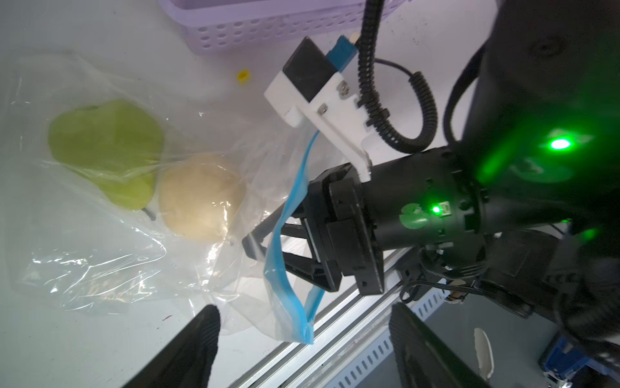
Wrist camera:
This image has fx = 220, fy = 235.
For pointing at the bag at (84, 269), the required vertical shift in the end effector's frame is down.
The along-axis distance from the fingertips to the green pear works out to 0.098 meters.
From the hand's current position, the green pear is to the left.
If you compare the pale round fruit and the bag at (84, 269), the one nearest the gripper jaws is the pale round fruit.
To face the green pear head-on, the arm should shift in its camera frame up.
